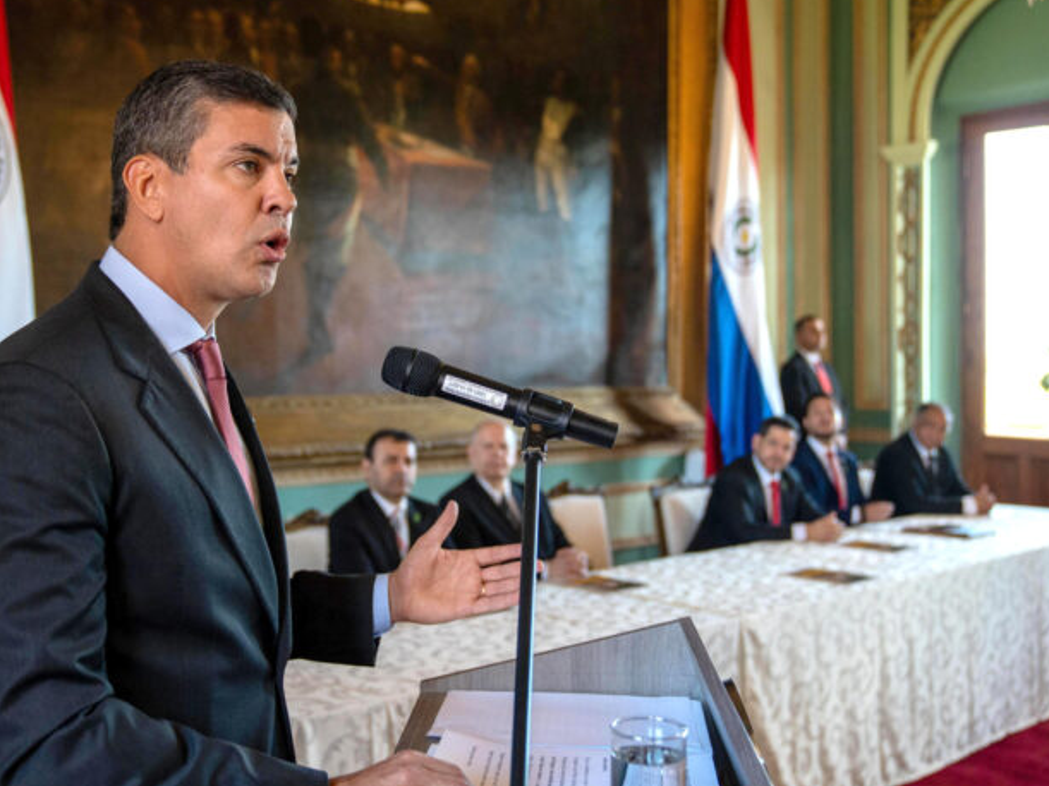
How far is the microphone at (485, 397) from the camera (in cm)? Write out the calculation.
Opposite edges: (382, 361), (616, 440)
Real size across the view ≈ 25.0 cm
Apparent size = √((616 − 382)² + (440 − 361)²) = 247 px
Focal length ≈ 1080 px
Distance from the camera = focal length × real size / apparent size = 1080 × 25.0 / 247 = 109.3 cm
